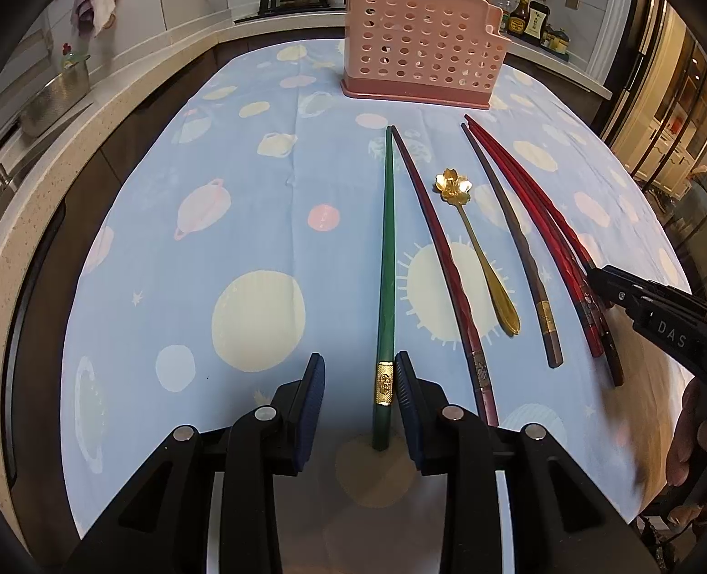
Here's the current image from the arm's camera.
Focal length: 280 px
Input: the depth at the green chopstick at (387,265)? (in millimeters) No need to be exact. Answer in JSON.
Output: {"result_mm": 152}
Input: Is the spot at pixel (555,190) nearer than 100 mm to the camera or not? Answer in JSON.
Output: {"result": false}
Input: Is the pink perforated holder at (421,51) in excess of 400 mm from the lens? Answer in JSON.
Output: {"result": false}
Input: Please tell me the depth of the spot at pixel (533,334) as seen from the camera. (in millimeters) No need to be exact. Answer in JSON.
Output: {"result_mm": 134}
Input: Between the spot at pixel (171,327) and the pink perforated holder at (421,51), how far is it? (in millimeters) No need to be exact. Answer in JSON.
Output: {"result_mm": 324}
Input: Estimate the distance from the camera to the spot at pixel (574,171). (in millimeters) No need to be exact. Answer in JSON.
Output: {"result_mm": 223}
